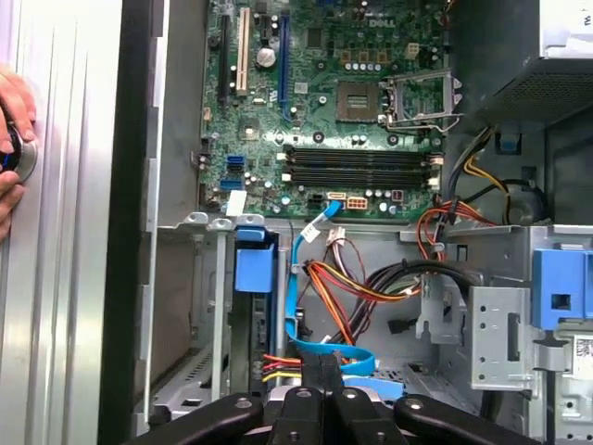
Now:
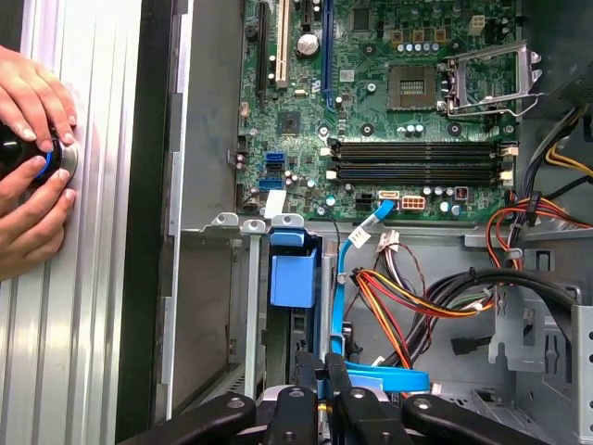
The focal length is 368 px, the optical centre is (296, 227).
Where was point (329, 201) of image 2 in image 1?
[284, 200]
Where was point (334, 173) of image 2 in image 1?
[288, 176]
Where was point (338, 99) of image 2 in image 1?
[293, 109]
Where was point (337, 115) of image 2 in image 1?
[292, 123]
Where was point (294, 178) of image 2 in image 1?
[252, 179]
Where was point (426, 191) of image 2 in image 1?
[368, 193]
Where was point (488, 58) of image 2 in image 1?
[421, 81]
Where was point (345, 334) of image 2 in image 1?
[297, 317]
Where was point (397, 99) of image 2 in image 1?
[345, 111]
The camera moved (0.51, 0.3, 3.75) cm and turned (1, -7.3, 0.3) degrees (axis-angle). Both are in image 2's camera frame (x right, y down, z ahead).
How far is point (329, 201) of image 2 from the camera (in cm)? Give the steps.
Same point in image 1: (284, 200)
Lens distortion: small
Without the rotation = (284, 200) rotated by (-1, 7.3, -0.3) degrees = (331, 206)
Shift in y = 206 - 201 = 5 px, too small to triangulate
Depth ~ 32.0 cm
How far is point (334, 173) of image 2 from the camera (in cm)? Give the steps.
Same point in image 1: (288, 176)
Lens distortion: small
Without the rotation = (288, 176) rotated by (-1, 7.3, -0.3) degrees = (335, 182)
Shift in y = 182 - 173 = 9 px, too small to triangulate
Depth ~ 30.7 cm
